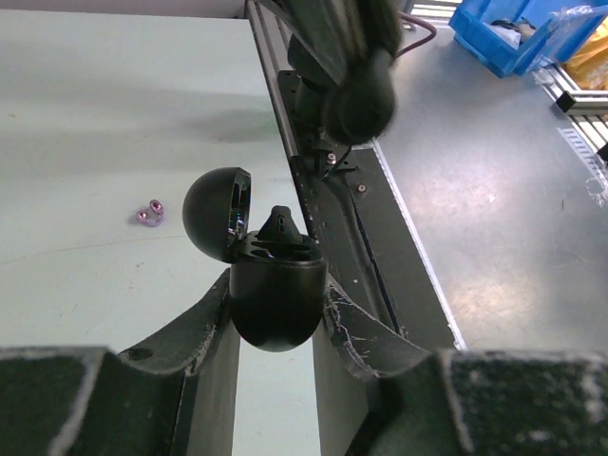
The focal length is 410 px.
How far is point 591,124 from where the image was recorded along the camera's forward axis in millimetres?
709

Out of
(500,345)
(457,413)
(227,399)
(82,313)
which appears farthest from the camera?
(500,345)

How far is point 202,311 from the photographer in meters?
0.100

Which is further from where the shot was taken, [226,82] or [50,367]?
[226,82]

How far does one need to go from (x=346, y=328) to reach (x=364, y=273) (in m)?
0.367

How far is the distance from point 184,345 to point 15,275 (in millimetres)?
388

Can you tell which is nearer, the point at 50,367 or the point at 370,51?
the point at 50,367

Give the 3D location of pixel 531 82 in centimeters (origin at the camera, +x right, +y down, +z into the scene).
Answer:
(40.9, -26.3, 75.1)

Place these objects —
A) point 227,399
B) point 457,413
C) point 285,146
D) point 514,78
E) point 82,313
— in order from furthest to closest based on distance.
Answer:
point 514,78 → point 285,146 → point 82,313 → point 227,399 → point 457,413

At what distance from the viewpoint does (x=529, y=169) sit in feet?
2.003

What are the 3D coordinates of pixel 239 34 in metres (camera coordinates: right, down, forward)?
(-0.106, -0.317, 0.663)

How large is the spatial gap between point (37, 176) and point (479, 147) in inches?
23.09

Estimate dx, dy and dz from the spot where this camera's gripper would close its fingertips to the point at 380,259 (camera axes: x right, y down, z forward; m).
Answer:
(0.094, 0.017, 0.316)

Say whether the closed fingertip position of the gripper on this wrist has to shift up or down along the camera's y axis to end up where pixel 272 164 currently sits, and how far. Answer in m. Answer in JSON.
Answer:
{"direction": "up", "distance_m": 0.099}

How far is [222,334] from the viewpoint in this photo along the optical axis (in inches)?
3.61

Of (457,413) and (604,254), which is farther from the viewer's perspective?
(604,254)

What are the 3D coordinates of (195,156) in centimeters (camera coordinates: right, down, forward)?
(-13.5, -8.9, 50.0)

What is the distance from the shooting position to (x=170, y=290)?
398mm

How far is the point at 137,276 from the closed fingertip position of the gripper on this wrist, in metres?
0.296

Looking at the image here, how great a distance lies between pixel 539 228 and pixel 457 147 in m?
0.156

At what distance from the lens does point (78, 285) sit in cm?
38.1

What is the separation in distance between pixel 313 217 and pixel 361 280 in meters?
0.093

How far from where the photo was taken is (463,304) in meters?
0.456

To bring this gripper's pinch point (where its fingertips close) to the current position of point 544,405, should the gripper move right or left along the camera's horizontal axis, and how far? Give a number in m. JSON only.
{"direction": "right", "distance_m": 0.028}

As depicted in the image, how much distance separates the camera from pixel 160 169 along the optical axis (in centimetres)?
47.8

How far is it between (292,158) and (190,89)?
0.181m

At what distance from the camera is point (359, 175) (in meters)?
0.532
